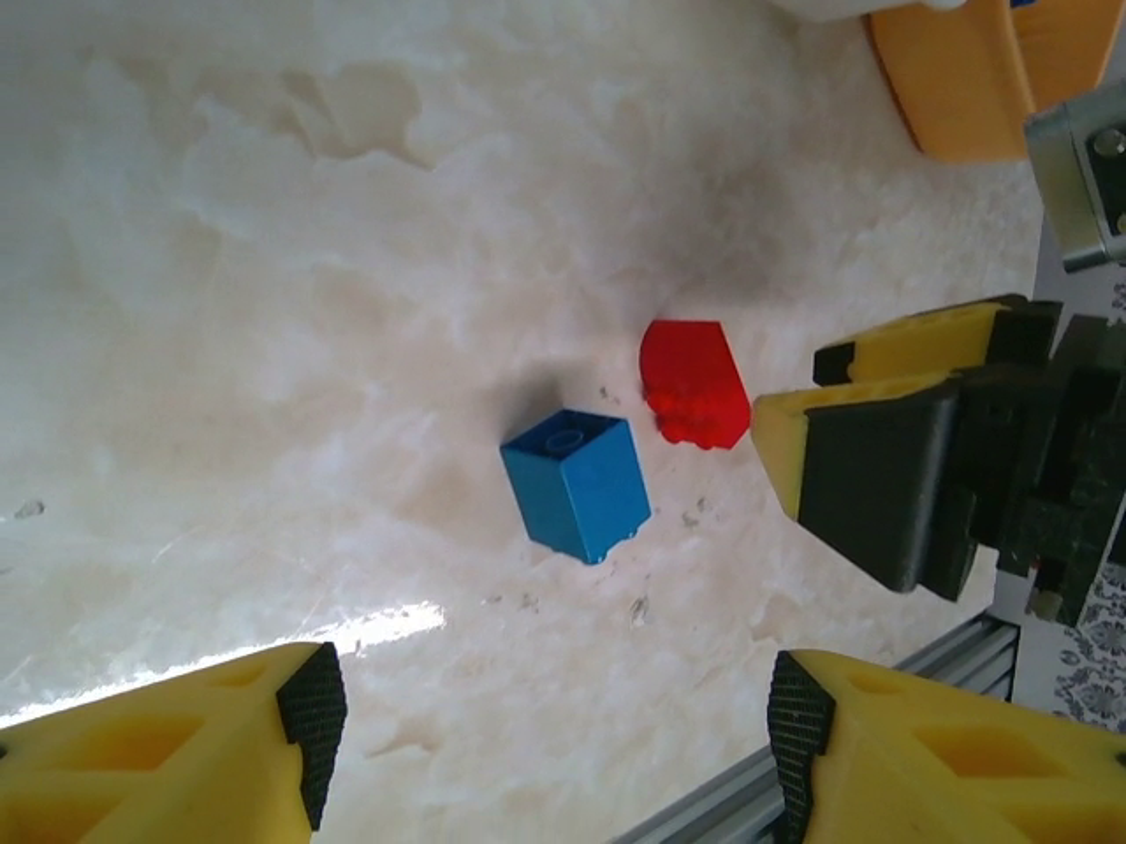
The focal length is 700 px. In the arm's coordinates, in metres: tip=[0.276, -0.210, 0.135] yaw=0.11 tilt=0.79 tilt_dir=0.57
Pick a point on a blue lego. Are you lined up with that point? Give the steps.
Blue lego: pixel (579, 484)
Spot straight below the gripper: (250, 510)
Error right in the image ≈ 0.088 m
Error up in the image ≈ -0.001 m
Image right, in the arm's axes = (cos(yaw), sin(yaw)) = (cos(0.11), sin(0.11)) = (0.994, 0.110)
Image up, in the arm's axes = (-sin(yaw), cos(yaw)) = (-0.110, 0.994)
Move = error right * image right + error up * image up = 0.088 * (0.994, 0.110) + (-0.001) * (-0.110, 0.994) = (0.088, 0.009) m
Target = tip + move = (0.276, -0.210) + (0.088, 0.009) = (0.364, -0.201) m
Length of the move = sqrt(0.088^2 + 0.009^2) = 0.088 m
Lined up (within 0.02 m)? 0.088 >= 0.02, so no
